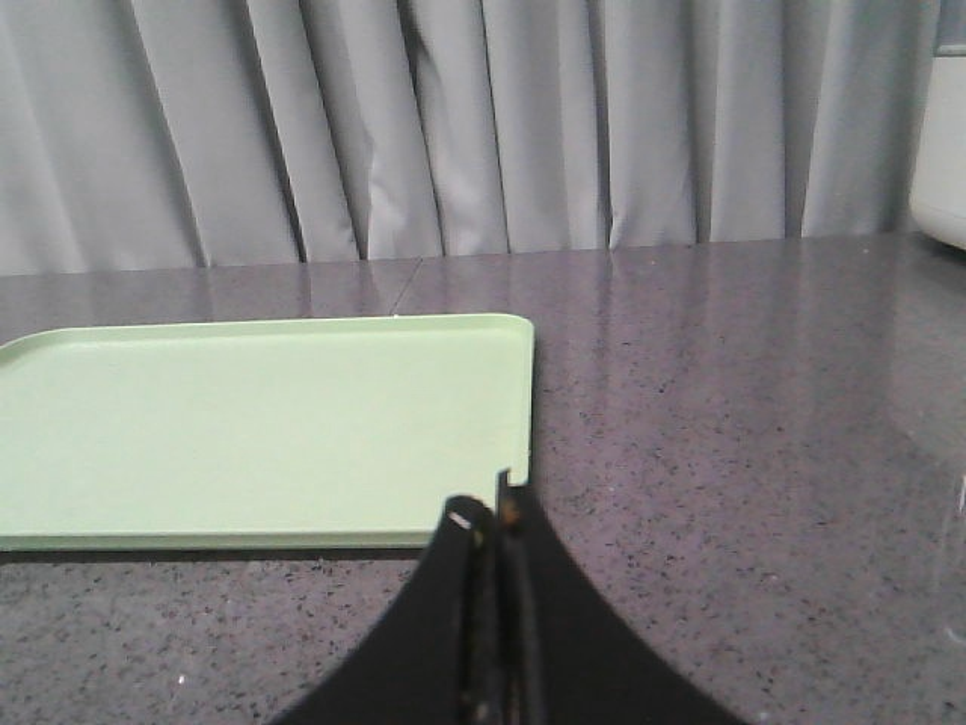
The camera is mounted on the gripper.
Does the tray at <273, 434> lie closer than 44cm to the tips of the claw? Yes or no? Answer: yes
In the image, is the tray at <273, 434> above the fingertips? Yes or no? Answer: yes
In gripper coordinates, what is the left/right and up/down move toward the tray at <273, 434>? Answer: left 11.3cm / down 11.1cm
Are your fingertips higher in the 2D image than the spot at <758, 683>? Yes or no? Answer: yes
